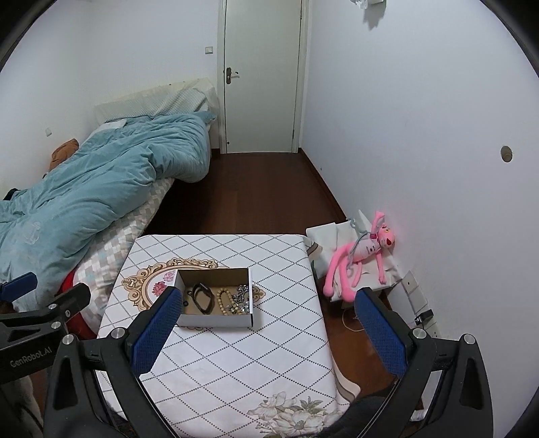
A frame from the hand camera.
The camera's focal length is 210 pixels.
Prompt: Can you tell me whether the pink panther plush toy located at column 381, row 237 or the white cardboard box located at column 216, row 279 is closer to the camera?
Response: It looks like the white cardboard box is nearer.

